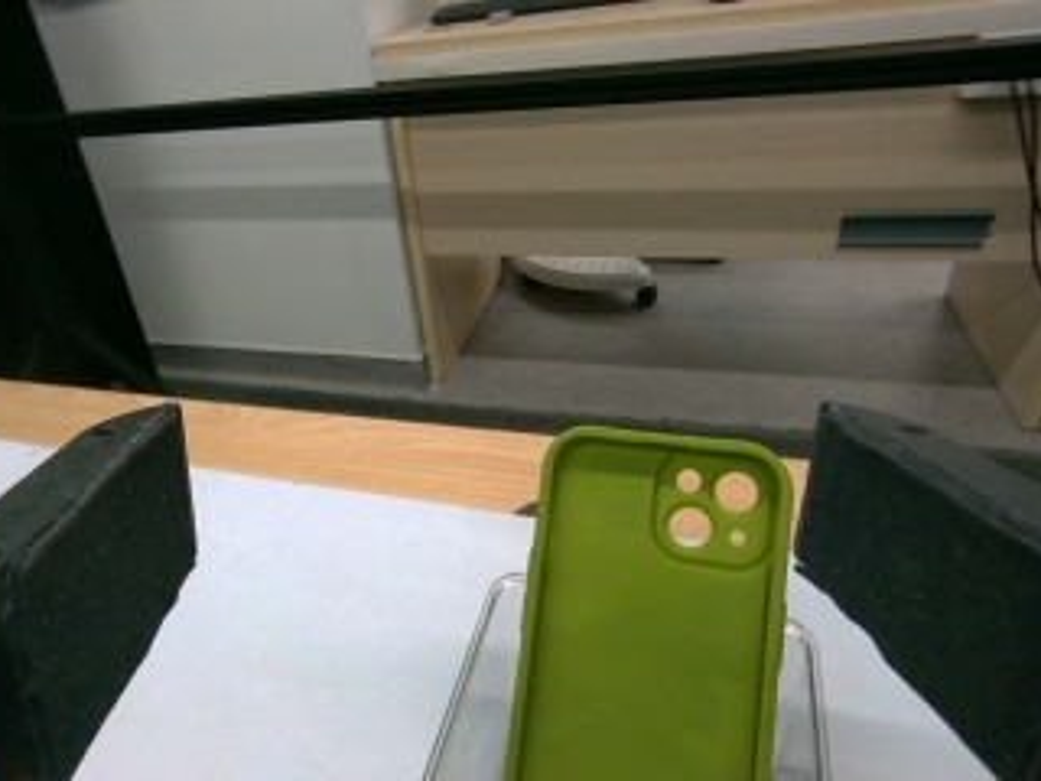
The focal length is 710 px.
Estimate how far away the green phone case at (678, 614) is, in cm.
21.0
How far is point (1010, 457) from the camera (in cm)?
124.9
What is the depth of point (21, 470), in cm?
46.7
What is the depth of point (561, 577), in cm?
23.3
